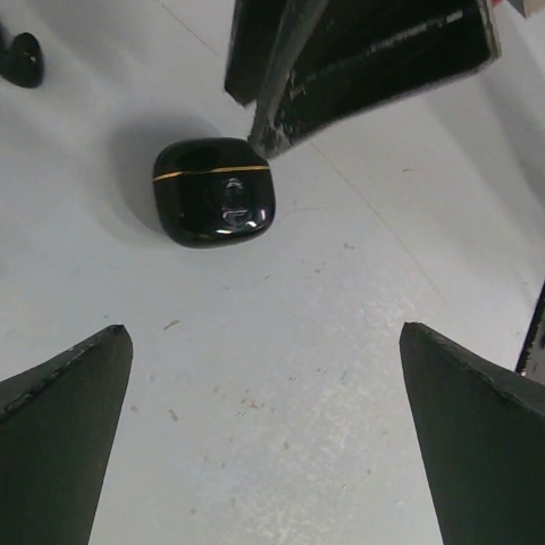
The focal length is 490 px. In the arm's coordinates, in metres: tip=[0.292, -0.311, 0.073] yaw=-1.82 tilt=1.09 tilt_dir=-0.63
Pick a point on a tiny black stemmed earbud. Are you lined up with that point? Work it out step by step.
Tiny black stemmed earbud: pixel (16, 59)
Going straight down, the gripper lands at: (172, 331)
Gap right in the picture ~ -0.065 m
Gap up in the picture ~ 0.093 m
Picture right, in the arm's axes = (cos(yaw), sin(yaw)) = (cos(-1.82), sin(-1.82)) = (-0.247, -0.969)
Picture up, in the arm's axes = (-sin(yaw), cos(yaw)) = (0.969, -0.247)
Move = gap right * picture right + gap up * picture up = -0.065 * (-0.247, -0.969) + 0.093 * (0.969, -0.247) = (0.106, 0.040) m
Goal = tip + move = (0.292, -0.311) + (0.106, 0.040) = (0.398, -0.271) m
Distance to move = sqrt(0.106**2 + 0.040**2) = 0.113 m
Lined up (within 0.02 m)? 0.113 >= 0.02, so no
